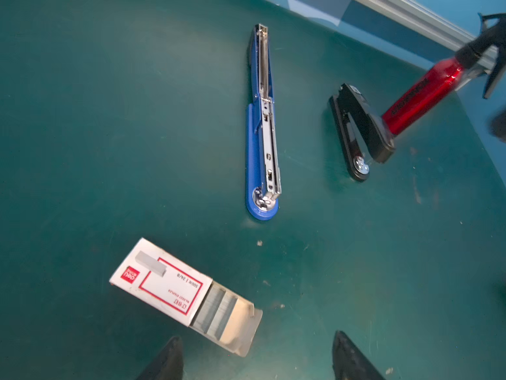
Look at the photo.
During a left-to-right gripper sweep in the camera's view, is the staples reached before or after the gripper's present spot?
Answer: before
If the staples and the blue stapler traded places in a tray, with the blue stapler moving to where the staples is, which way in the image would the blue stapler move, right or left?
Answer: left
